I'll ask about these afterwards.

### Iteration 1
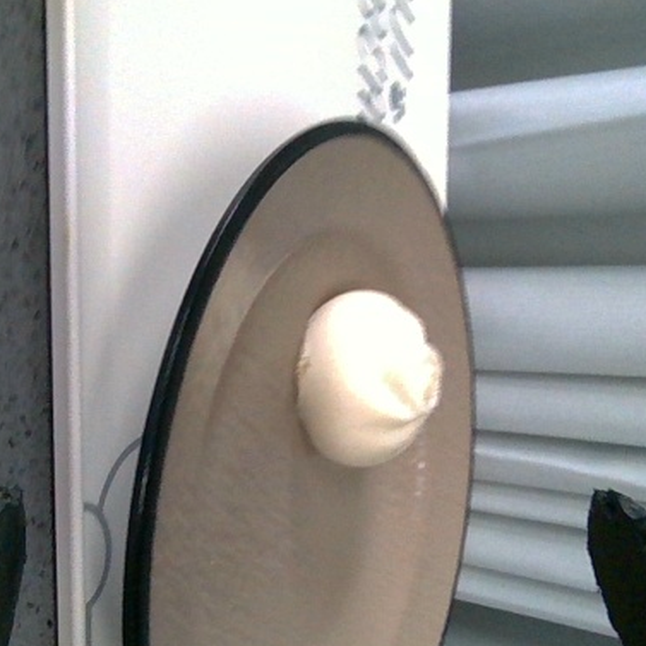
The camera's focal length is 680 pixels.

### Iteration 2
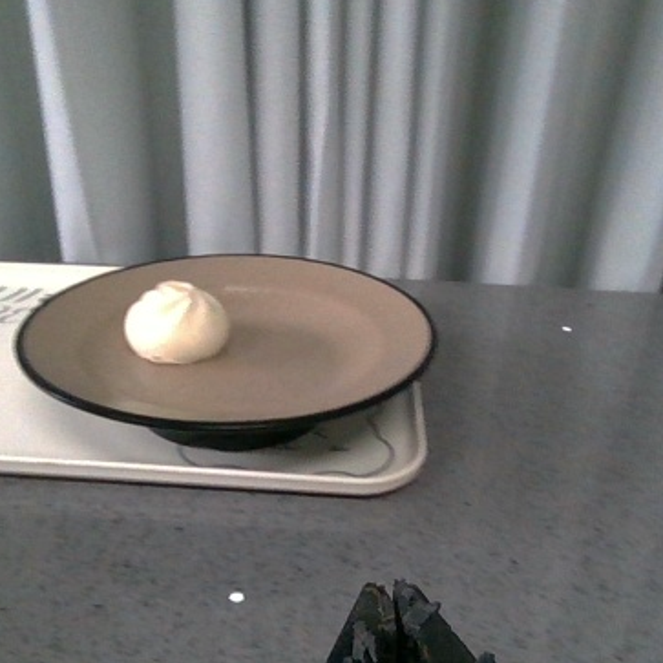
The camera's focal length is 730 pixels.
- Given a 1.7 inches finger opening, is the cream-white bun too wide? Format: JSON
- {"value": true}
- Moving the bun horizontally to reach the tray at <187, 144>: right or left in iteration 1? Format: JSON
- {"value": "left"}
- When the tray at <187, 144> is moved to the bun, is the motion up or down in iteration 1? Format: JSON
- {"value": "down"}
